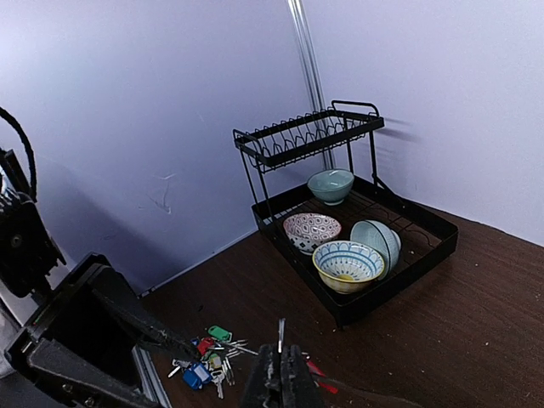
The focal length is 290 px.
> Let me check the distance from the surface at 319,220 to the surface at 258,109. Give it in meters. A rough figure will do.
0.35 m
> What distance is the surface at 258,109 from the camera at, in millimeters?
745 mm
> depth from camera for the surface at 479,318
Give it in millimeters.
359 mm
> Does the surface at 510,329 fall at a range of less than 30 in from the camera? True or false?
true
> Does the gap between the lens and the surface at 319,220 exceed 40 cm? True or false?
true
